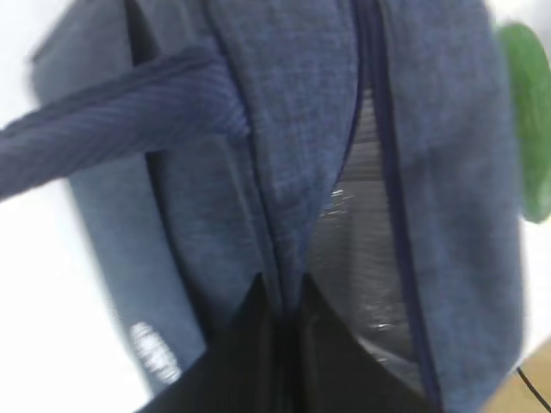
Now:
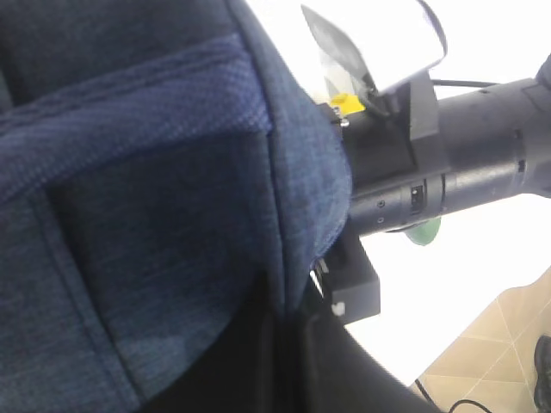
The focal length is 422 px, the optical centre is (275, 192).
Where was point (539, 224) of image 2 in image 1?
out of view
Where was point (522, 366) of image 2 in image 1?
out of view
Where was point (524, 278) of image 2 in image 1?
out of view
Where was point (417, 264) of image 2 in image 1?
[525, 241]
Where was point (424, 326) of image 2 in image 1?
[531, 301]
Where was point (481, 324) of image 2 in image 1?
out of view
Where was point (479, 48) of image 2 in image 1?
out of view
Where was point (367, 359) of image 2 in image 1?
on the gripper
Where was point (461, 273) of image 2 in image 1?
out of view
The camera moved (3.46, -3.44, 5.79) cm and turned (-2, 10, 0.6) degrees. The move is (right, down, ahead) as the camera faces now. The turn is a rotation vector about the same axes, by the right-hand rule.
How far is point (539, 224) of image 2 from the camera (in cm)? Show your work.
Match in image 1: out of view, so can't triangulate
Depth by eye ≈ 44.8 cm
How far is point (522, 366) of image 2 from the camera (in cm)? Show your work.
Match in image 1: out of view, so can't triangulate
Depth by eye ≈ 176.5 cm
